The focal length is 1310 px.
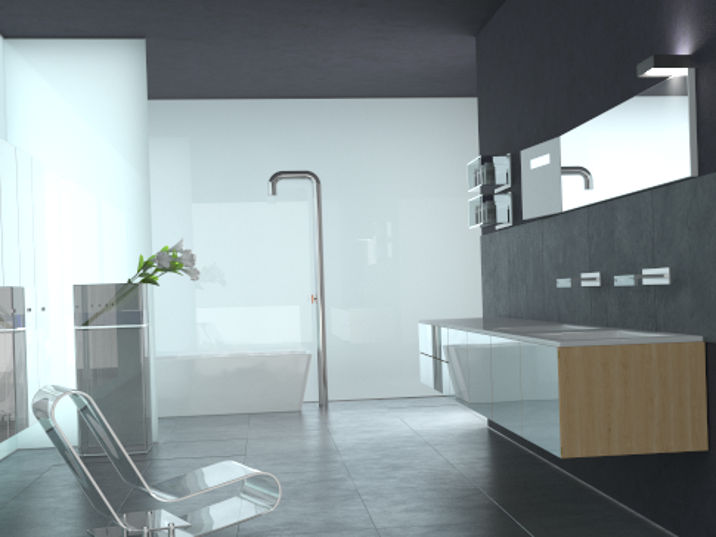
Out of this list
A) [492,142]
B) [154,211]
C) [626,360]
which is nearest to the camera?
[626,360]

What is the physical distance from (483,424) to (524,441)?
6.87 feet

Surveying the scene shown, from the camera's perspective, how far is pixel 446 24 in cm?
1205

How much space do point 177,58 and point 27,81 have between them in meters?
1.75

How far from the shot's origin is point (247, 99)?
16.4 m

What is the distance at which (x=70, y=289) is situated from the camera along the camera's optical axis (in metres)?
12.4

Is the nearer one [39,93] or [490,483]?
[490,483]

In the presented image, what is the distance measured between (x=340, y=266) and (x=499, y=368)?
8762 mm

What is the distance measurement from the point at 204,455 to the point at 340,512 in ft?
11.4

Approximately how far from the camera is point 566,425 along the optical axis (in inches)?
243

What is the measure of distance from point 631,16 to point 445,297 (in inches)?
366

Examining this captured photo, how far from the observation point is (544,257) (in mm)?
9775

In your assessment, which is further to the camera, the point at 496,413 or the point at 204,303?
the point at 204,303

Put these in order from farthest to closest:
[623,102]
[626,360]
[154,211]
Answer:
[154,211] > [623,102] > [626,360]

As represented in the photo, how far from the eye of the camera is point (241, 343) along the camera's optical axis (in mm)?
16303

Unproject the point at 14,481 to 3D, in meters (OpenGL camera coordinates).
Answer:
(-2.58, -1.61, -10.15)

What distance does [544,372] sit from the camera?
21.3 feet

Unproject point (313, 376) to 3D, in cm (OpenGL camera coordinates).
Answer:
(-54, -135, -1636)

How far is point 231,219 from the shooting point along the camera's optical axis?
53.5 feet

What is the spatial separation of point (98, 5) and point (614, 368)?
21.3 ft

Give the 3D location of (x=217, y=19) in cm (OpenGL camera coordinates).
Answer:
(-122, 219, -1174)

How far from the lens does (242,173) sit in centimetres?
1634
